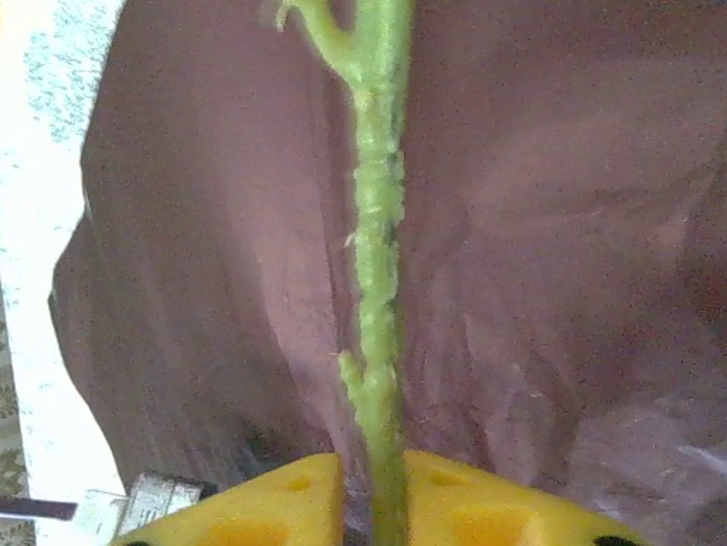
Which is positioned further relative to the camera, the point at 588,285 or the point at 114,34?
the point at 114,34

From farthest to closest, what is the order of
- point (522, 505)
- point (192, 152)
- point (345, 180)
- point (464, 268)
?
point (192, 152), point (345, 180), point (464, 268), point (522, 505)

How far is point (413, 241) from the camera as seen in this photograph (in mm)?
162

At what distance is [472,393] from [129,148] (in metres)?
0.195

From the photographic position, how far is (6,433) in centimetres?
49.9

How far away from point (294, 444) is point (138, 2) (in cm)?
19.5

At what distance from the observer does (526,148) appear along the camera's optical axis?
13.5cm

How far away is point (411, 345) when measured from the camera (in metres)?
0.170

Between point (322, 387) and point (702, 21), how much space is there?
0.153 meters

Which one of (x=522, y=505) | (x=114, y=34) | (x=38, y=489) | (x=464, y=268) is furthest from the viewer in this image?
(x=38, y=489)

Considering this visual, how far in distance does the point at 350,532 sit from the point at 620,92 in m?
0.170

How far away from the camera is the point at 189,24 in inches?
8.34

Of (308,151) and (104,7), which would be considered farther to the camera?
(104,7)

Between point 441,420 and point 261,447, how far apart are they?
9.6 cm

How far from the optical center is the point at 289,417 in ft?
0.704

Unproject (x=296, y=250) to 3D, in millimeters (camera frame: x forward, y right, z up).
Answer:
(195, -23, 8)

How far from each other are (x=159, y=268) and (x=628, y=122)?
0.688 feet

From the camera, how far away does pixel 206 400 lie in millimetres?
252

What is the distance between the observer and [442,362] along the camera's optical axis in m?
0.163

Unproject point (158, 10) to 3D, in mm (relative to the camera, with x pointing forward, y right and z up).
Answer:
(223, -84, 107)

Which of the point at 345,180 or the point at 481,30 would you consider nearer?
the point at 481,30

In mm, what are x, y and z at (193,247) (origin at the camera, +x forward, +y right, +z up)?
(237, -73, 11)

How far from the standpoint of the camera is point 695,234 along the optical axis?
11.5 centimetres
